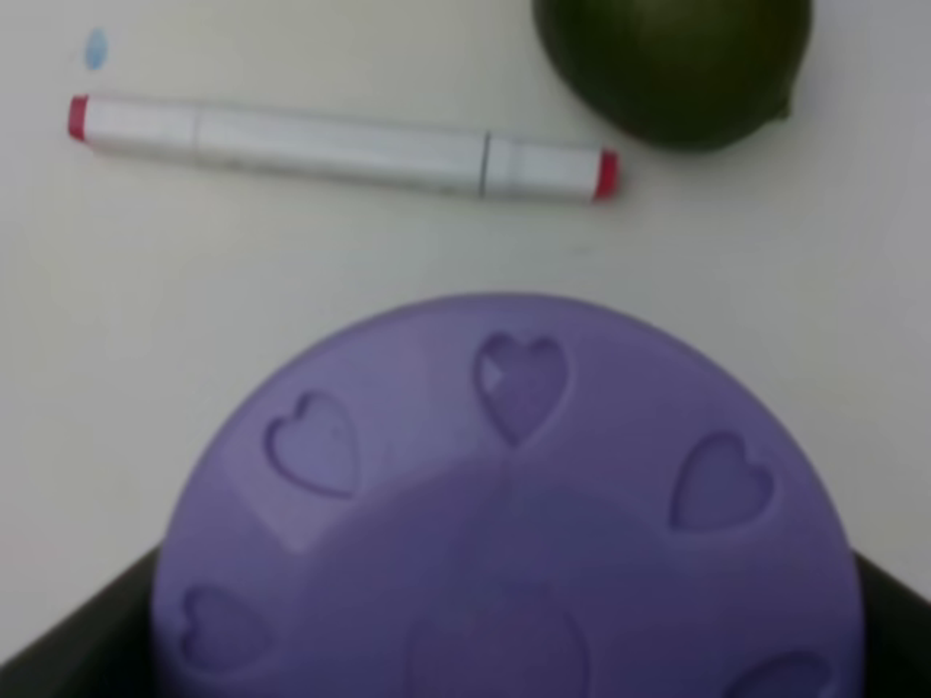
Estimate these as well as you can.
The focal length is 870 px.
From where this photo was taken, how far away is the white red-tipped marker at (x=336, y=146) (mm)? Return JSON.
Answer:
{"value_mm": 243}
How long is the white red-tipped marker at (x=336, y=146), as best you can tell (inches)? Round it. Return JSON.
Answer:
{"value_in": 6}
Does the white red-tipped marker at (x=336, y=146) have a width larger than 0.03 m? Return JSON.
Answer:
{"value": false}
